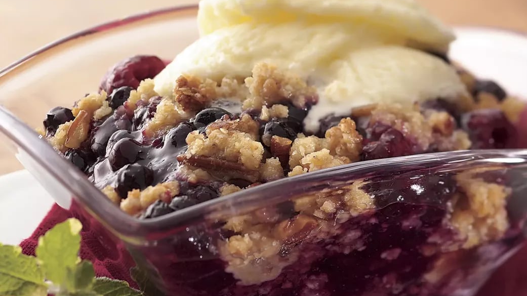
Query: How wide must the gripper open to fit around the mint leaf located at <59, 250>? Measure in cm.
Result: 1.2 centimeters
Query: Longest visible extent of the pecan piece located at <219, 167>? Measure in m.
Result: 0.026 meters
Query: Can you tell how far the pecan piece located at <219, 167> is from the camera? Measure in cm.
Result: 25.7 centimeters
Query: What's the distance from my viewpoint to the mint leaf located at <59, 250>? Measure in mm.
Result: 229 millimeters
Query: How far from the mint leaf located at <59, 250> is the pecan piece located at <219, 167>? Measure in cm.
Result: 5.4 centimeters
